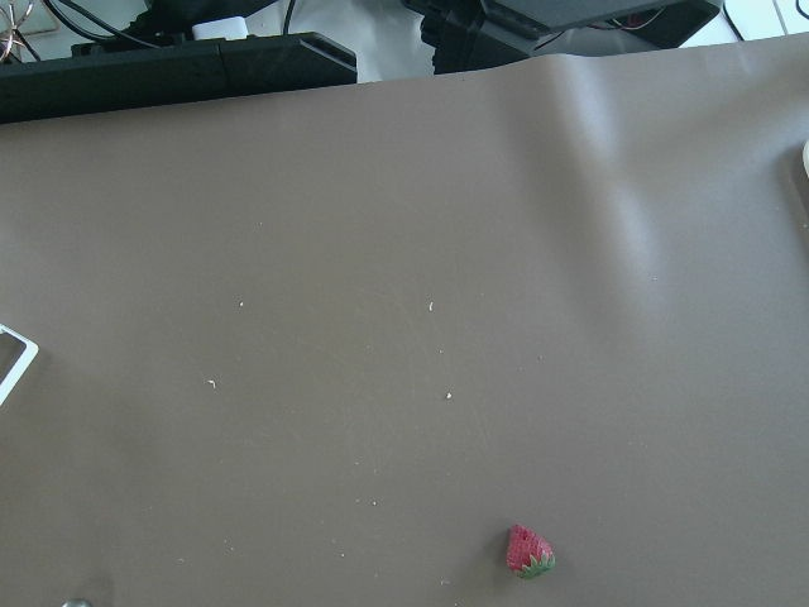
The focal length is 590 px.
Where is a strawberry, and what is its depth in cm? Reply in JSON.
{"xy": [529, 557], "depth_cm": 40.7}
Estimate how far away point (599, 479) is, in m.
0.45
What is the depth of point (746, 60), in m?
0.55
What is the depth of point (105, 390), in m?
0.43
